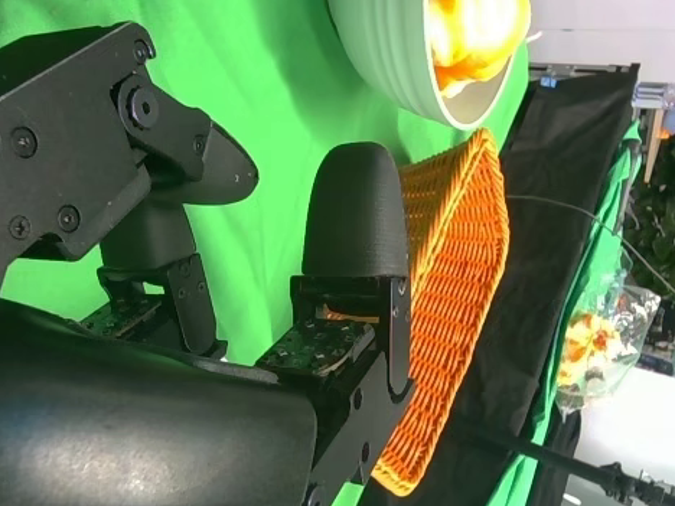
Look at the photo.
Estimate depth: the basket at pixel (447, 306).
Answer:
0.568 metres
I need the actual distance from the spot at pixel (537, 247) to the bowl at pixel (382, 18), not the on-screen one.
Answer:
0.831 metres
In terms of distance to the camera, which is greater: the spot at pixel (537, 247) or the bowl at pixel (382, 18)?
Answer:
the spot at pixel (537, 247)
The spot at pixel (528, 228) — depth?
Answer:
1.099 metres
